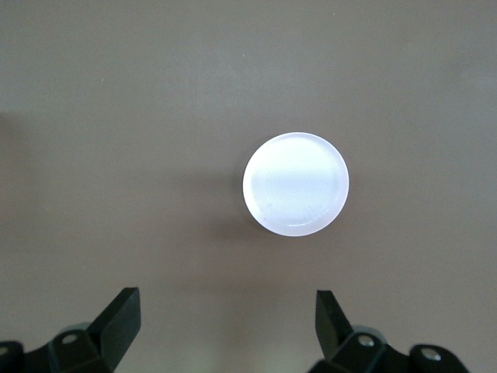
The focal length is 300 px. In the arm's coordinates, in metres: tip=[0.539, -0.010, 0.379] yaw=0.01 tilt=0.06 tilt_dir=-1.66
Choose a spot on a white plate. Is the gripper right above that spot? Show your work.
White plate: pixel (296, 178)
Going straight down, the gripper lands at: (243, 184)
Error right in the picture ≈ 0.094 m
Error up in the picture ≈ 0.008 m
Picture right, in the arm's axes = (cos(yaw), sin(yaw)) = (cos(0.01), sin(0.01)) = (1.000, 0.010)
Picture up, in the arm's axes = (-sin(yaw), cos(yaw)) = (-0.010, 1.000)
Move = error right × picture right + error up × picture up = 0.094 × (1.000, 0.010) + 0.008 × (-0.010, 1.000) = (0.094, 0.009) m
New position = tip + move = (0.539, -0.010) + (0.094, 0.009) = (0.633, -0.001) m
Distance to move = √(0.094² + 0.009²) = 0.094 m
Lined up (within 0.02 m)? 0.094 ≥ 0.02, so no
